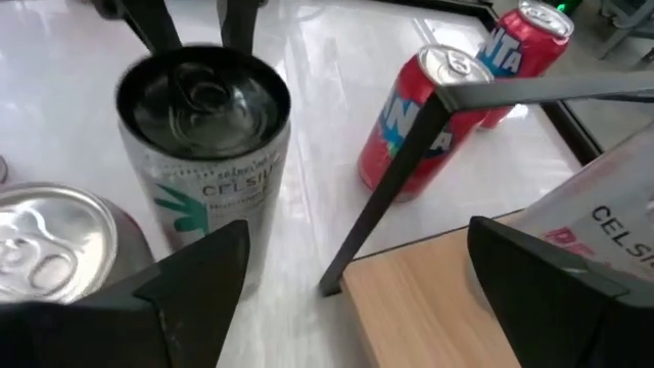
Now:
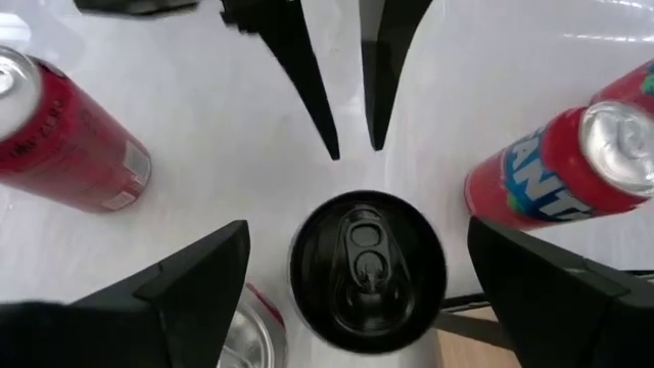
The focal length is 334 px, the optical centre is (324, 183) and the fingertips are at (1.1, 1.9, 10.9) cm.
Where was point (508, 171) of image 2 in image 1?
[383, 124]
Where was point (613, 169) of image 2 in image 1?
[449, 80]
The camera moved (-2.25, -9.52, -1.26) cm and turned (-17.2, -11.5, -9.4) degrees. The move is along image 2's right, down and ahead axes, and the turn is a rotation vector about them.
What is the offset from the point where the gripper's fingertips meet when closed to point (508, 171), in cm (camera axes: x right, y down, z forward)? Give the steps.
Same point in image 1: (383, 124)
Lens distortion: small
With the camera's turn undone = (383, 124) rotated by (17.2, 11.5, 9.4) degrees = (486, 22)
Shift in y = 22 - 171 = -149 px
Pixels from centre = 22 - 183 = -161 px
Depth = (focal length * move down - pixels from centre * move ahead) / shift = (334 * (-9.52) - (-161) * (-1.26)) / (-149) = (-3179.68 - 202.86) / (-149) = -3382.54 / (-149) = 22.7 cm
Right of the camera = (x - centre x) * depth / focal length = (508 - 324) * 22.7 / 334 = 12.5 cm
Down from the camera = (y - centre y) * depth / focal length = (171 - 183) * 22.7 / 334 = -0.8 cm
Offset = (right, down, depth) - fingertips = (12.5, -0.8, 22.7) - (1.1, 1.9, 10.9) = (11.4, -2.7, 11.8) cm
Between the fingers? no
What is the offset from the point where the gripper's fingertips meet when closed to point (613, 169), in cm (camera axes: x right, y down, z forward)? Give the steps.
Same point in image 1: (449, 80)
Lens distortion: small
With the camera's turn undone = (449, 80) rotated by (17.2, 11.5, 9.4) degrees = (591, -30)
Shift in y = -30 - 169 = -199 px
Pixels from centre = -30 - 183 = -213 px
Depth = (focal length * move down - pixels from centre * move ahead) / shift = (334 * (-9.52) - (-213) * (-1.26)) / (-199) = (-3179.68 - 268.38) / (-199) = -3448.06 / (-199) = 17.3 cm
Right of the camera ≈ 15.2 cm
Down from the camera ≈ -0.7 cm
Offset = (right, down, depth) - fingertips = (15.2, -0.7, 17.3) - (1.1, 1.9, 10.9) = (14.1, -2.6, 6.4) cm
Between the fingers? no
